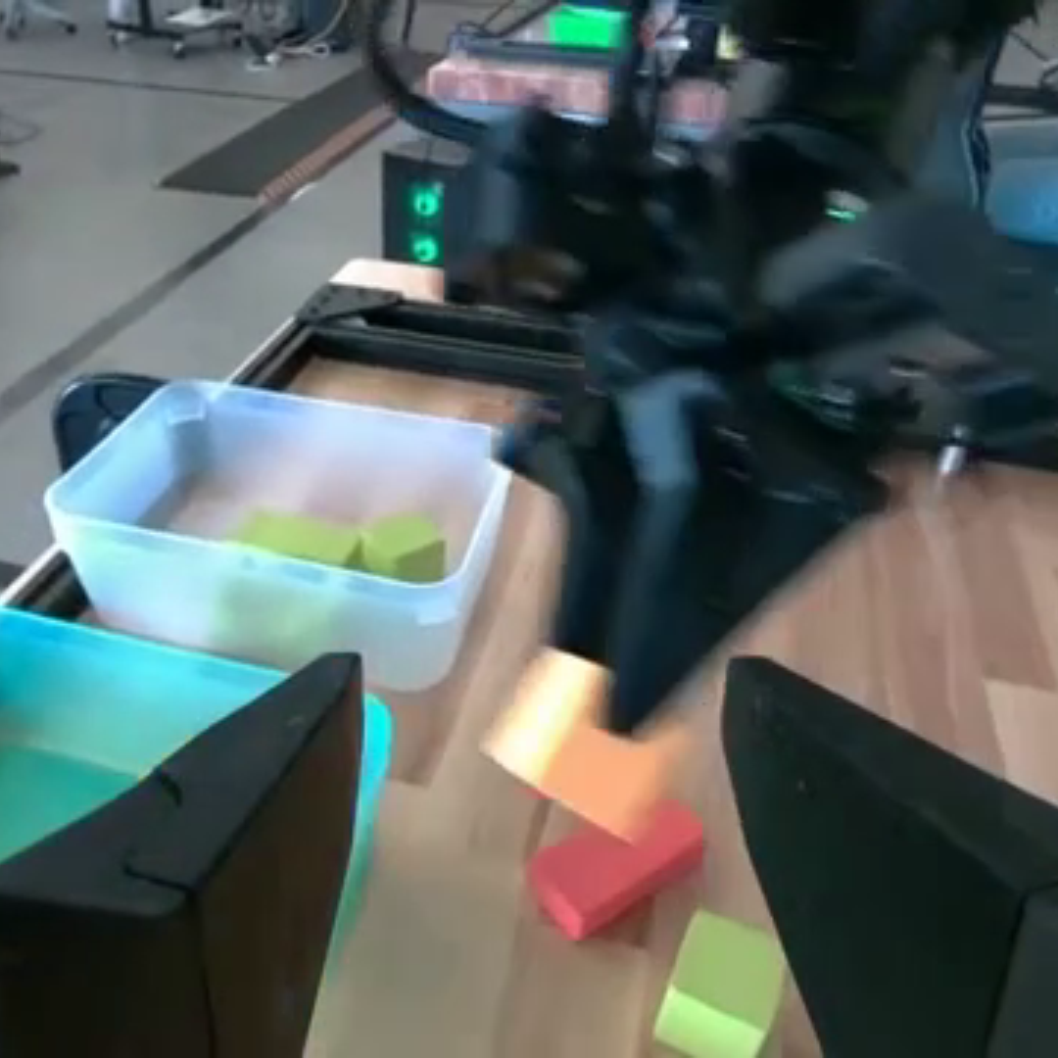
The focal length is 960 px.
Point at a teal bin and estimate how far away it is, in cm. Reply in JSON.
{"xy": [1, 715], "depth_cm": 37.8}
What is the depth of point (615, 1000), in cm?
30.5
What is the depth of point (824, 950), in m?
0.08
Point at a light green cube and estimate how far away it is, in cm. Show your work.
Location: (718, 1009)
Opposite edges: (674, 976), (777, 1010)
Apparent size = sqrt((777 - 674)^2 + (1010 - 976)^2) = 108 px
True size: about 3.0 cm
Distance from the camera = focal length * true size / apparent size = 960 * 3.0 / 108 = 26.7 cm
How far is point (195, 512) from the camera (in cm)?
50.7
